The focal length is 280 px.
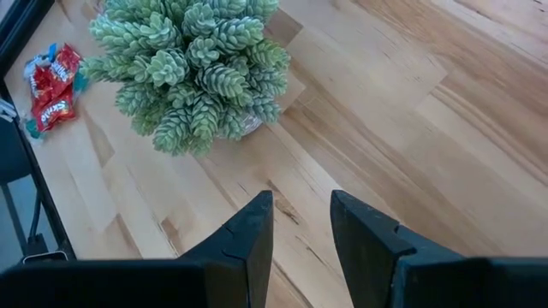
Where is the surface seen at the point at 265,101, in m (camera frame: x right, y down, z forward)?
(-0.010, -0.039, 0.208)

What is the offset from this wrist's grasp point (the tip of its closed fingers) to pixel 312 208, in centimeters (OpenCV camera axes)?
(2.0, 3.0, 13.9)

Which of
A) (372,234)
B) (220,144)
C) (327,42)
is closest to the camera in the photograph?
(372,234)

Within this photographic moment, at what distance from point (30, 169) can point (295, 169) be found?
0.444m

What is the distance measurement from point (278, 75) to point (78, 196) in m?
0.351

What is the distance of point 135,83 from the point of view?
0.186 m

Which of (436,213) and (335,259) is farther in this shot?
(335,259)

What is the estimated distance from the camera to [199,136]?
0.197 metres

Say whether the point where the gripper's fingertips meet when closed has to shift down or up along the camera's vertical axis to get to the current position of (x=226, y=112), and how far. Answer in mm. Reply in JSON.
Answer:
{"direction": "up", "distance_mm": 49}

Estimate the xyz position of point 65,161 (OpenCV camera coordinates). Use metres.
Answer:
(-0.316, 0.011, 0.407)

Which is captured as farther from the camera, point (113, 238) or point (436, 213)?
point (113, 238)

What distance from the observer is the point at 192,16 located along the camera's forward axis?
0.550 ft

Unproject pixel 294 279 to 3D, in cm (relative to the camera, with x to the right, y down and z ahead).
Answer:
(1.4, 11.0, 24.4)

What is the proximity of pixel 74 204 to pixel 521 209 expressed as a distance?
49.3 centimetres

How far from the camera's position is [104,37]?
0.169 m

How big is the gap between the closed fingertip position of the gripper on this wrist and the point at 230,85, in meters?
0.101

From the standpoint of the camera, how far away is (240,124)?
21.0 cm

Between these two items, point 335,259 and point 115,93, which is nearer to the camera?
point 335,259

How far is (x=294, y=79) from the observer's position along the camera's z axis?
0.907ft

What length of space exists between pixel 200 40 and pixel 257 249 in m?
0.142

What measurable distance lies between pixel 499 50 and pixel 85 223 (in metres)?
0.487

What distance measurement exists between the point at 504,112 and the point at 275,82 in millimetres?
170

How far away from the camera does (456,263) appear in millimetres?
42

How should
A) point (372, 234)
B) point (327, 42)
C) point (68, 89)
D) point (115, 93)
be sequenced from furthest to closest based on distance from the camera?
1. point (68, 89)
2. point (115, 93)
3. point (327, 42)
4. point (372, 234)

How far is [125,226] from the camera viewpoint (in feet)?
1.104

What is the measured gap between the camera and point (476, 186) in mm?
202

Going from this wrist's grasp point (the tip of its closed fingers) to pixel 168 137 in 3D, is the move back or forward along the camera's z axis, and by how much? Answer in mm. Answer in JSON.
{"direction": "forward", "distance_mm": 72}
